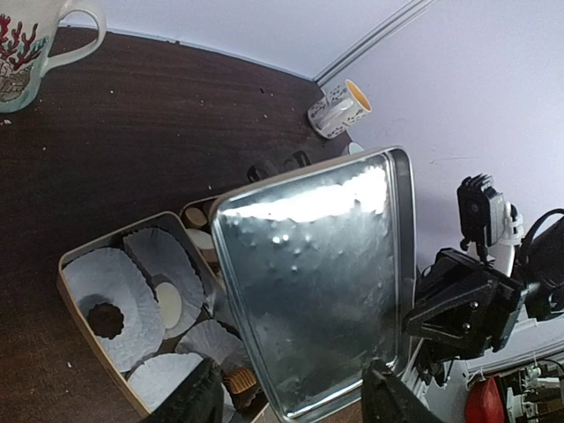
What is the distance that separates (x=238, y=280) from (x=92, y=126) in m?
0.265

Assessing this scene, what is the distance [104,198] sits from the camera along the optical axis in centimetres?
24.9

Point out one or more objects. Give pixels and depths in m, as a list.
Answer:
- lid (317,282): 0.162 m

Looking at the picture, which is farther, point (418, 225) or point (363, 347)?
point (418, 225)

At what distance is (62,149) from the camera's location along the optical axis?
0.231m

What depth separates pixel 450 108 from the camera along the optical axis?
0.648 metres

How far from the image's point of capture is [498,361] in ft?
2.150

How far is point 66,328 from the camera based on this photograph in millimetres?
179

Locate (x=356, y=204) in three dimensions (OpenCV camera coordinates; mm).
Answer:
(37, -9, 160)

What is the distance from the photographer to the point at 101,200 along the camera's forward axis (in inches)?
9.71

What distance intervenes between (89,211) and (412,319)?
0.291 m

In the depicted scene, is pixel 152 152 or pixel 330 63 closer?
pixel 152 152

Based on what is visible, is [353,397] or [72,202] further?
[72,202]

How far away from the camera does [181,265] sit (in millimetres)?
256

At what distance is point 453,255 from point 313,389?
0.554 ft

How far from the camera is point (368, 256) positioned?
0.574 ft

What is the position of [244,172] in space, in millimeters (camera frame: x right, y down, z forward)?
(-64, -69, 411)

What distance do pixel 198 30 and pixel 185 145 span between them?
10.92 inches
